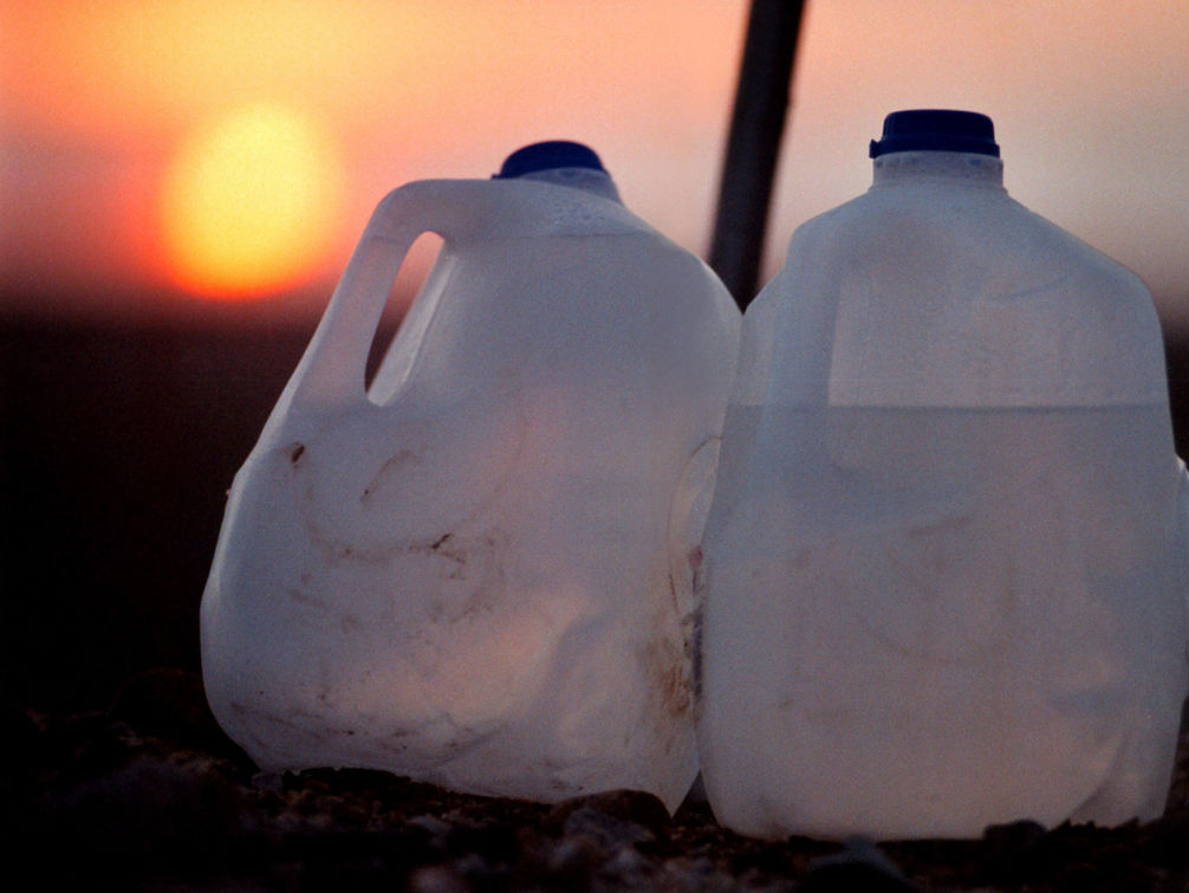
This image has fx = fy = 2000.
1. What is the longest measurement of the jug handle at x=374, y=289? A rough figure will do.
I'd put the jug handle at x=374, y=289 at 4 inches.
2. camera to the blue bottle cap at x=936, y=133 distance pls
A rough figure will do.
That's 28 inches.
